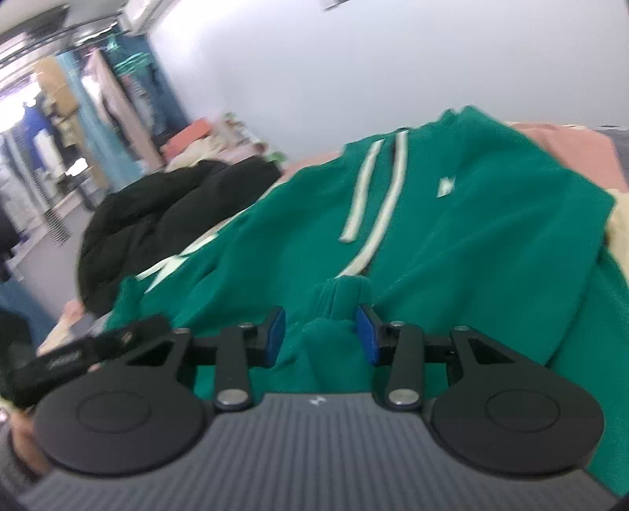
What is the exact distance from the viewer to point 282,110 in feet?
5.94

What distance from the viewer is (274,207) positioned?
0.40m

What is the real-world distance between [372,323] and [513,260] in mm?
151

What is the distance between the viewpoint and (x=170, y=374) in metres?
0.06

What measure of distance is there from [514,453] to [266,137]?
7.284 ft

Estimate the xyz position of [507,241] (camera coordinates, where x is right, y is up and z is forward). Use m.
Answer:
(0.149, 0.006, 0.200)

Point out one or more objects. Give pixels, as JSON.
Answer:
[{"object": "ribbed cuff", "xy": [337, 298]}]

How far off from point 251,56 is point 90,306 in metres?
1.76

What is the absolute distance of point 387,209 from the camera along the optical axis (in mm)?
351

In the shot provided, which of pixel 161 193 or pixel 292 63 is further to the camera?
pixel 292 63

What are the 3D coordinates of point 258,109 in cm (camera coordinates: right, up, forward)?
(-44.1, 98.9, 188.8)

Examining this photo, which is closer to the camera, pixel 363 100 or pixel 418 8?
pixel 418 8

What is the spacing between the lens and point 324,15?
48.33 inches

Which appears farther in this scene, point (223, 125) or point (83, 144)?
point (223, 125)

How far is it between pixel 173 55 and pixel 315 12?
1361 mm

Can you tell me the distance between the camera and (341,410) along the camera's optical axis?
0.176 ft

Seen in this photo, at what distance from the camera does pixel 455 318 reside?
18.4 centimetres

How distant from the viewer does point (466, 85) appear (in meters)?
1.15
